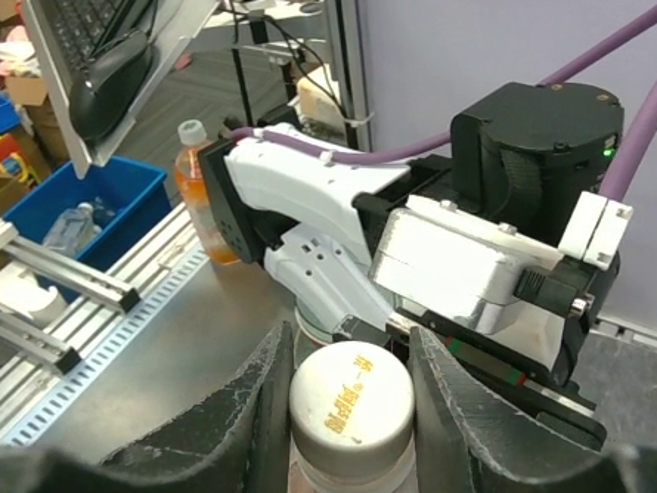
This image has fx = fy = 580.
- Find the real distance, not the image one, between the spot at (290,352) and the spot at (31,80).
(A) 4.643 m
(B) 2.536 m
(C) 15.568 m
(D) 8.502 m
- B
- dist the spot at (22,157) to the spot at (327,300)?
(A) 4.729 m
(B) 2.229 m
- B
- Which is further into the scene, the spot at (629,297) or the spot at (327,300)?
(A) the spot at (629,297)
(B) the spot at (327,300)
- A
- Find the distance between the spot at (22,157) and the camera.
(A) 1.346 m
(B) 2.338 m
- B
